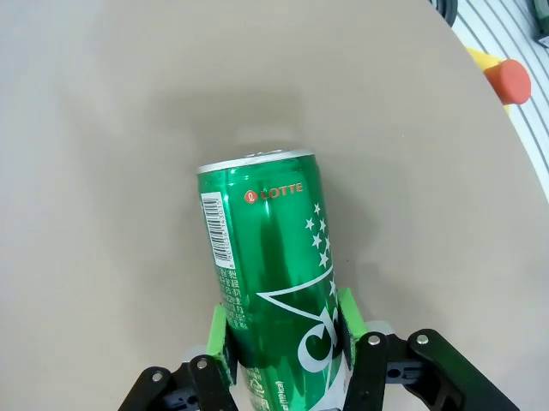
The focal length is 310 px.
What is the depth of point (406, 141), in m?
0.158
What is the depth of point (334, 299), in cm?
12.6
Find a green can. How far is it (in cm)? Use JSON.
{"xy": [263, 207], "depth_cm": 11.2}
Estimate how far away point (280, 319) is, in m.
0.117
